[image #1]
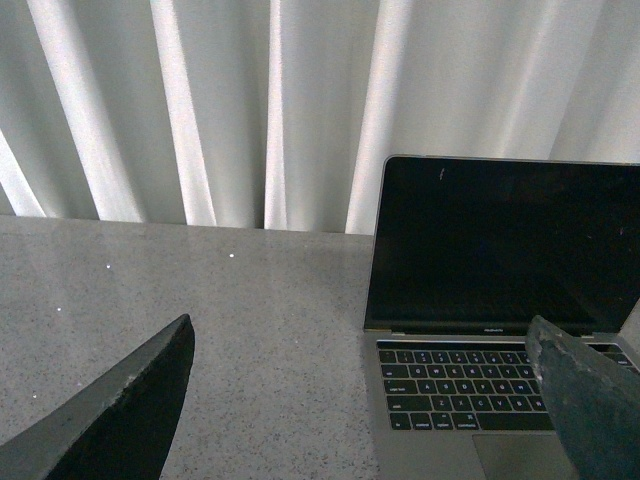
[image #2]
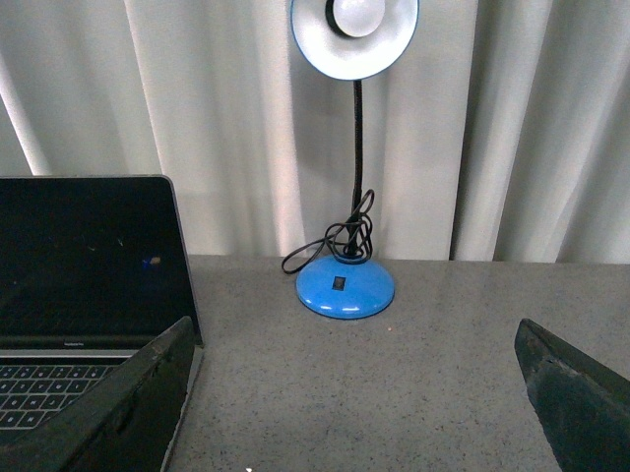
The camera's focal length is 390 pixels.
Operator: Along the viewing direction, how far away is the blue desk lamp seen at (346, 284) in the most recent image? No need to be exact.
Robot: 525 mm
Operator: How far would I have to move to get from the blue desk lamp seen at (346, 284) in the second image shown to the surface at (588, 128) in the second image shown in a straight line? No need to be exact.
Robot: 380 mm
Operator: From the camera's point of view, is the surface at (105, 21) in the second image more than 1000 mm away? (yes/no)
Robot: No
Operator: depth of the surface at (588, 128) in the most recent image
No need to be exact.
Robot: 512 mm
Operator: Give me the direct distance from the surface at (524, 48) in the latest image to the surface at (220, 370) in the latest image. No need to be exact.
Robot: 519 mm
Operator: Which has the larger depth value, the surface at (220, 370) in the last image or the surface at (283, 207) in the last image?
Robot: The surface at (283, 207) in the last image
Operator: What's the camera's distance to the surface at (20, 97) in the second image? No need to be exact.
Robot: 516 mm
